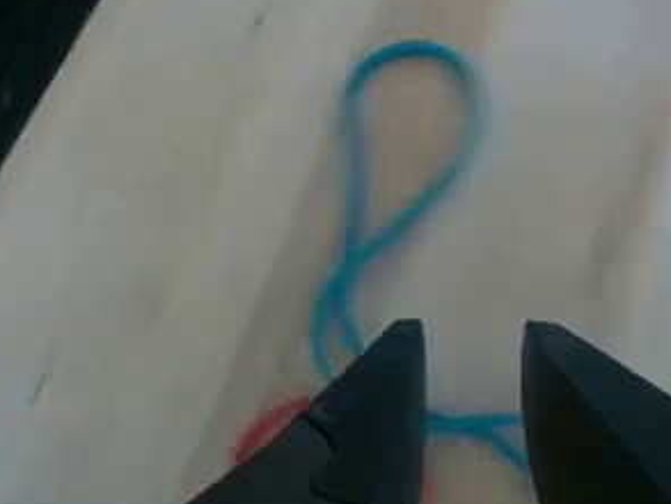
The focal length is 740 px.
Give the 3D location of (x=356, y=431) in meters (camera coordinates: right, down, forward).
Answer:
(0.002, 0.017, 0.072)

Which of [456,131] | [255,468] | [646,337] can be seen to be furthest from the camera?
[456,131]

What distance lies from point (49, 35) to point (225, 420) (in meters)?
0.10

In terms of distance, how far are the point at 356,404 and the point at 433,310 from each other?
0.07 m

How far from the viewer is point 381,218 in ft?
0.50

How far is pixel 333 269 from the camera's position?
15.1 centimetres

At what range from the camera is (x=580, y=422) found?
79mm

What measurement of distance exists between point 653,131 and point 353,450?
0.11m

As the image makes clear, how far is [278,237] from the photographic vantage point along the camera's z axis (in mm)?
156

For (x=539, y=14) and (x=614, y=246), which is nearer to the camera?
(x=614, y=246)

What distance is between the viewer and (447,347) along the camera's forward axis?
14.0 centimetres

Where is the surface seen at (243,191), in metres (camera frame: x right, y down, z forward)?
(-0.019, -0.013, 0.161)

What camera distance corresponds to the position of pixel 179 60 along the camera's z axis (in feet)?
0.58

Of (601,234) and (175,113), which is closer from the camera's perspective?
(601,234)

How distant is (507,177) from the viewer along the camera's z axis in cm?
15.0

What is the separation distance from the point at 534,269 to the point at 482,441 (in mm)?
34

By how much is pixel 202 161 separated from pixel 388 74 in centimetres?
4.5

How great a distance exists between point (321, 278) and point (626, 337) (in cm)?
6.0

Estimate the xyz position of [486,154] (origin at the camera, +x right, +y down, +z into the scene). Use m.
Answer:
(0.032, -0.020, 0.153)

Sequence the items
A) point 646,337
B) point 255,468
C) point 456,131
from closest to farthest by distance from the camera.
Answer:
1. point 255,468
2. point 646,337
3. point 456,131

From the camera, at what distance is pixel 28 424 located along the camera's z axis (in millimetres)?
152

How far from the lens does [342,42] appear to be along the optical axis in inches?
6.69

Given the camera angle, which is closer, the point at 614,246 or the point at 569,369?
the point at 569,369
